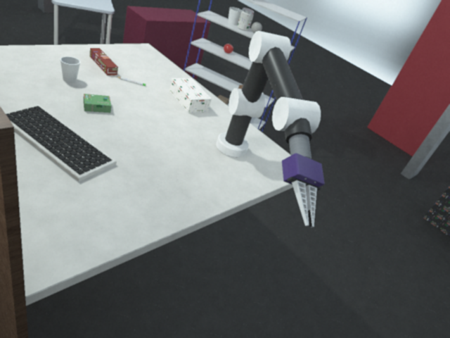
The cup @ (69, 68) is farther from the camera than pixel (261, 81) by 0.21 m.
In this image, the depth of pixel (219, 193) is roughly 1.10 m.
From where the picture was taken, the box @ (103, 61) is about 1.50 m away.
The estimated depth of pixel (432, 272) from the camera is 2.16 m.
